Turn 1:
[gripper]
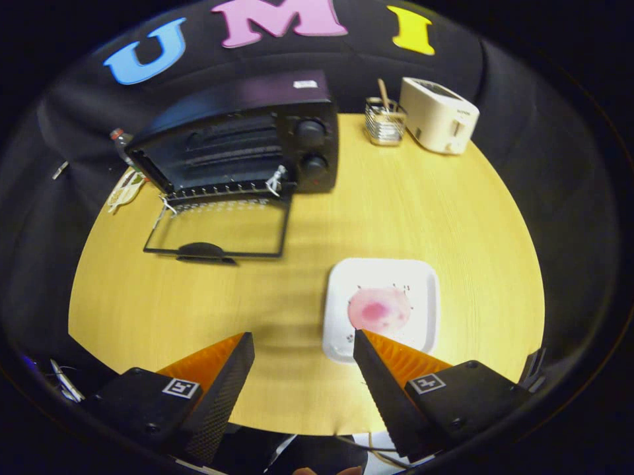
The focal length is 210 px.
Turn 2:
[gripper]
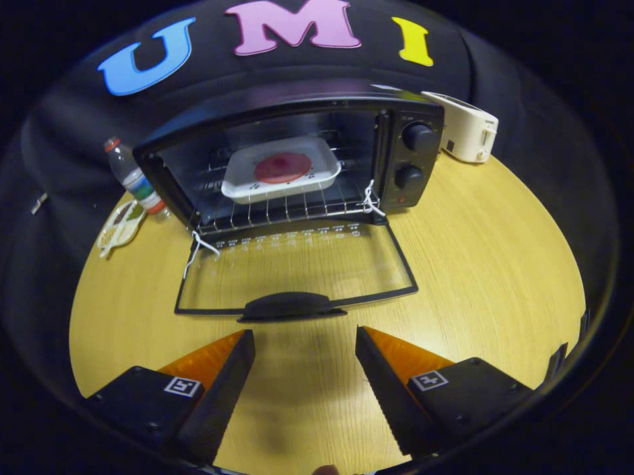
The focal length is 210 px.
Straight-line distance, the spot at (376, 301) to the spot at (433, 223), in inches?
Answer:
6.9 in
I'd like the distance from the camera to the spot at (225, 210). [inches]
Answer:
10.6 in
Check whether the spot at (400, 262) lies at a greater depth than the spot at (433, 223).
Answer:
No
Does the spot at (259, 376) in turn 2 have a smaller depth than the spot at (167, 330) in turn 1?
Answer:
Yes
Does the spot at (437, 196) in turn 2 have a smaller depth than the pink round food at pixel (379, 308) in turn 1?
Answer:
No
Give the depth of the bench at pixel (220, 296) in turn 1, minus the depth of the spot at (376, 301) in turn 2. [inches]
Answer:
2.8 in
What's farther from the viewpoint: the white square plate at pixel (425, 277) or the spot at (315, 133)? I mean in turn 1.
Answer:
The white square plate at pixel (425, 277)
